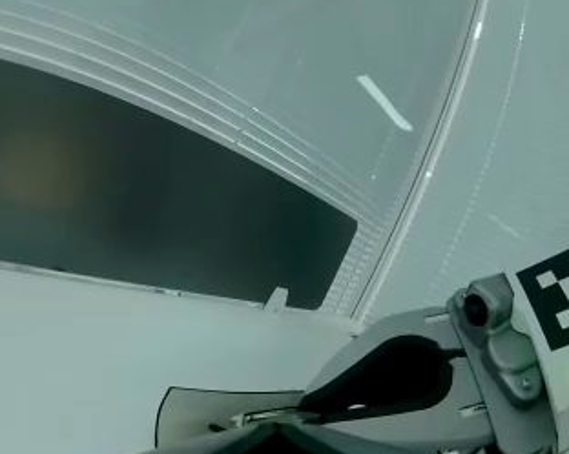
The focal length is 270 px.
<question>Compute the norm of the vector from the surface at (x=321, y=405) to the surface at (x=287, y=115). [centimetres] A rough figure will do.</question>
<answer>47</answer>
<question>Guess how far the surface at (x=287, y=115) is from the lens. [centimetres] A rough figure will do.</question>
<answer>50</answer>
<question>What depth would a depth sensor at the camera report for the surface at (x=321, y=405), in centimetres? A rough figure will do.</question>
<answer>14</answer>
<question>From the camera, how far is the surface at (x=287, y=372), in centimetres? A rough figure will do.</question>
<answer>36</answer>
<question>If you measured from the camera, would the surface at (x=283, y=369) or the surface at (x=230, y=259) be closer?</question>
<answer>surface at (x=283, y=369)</answer>
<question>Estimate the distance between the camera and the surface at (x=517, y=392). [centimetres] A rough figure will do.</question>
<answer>9</answer>
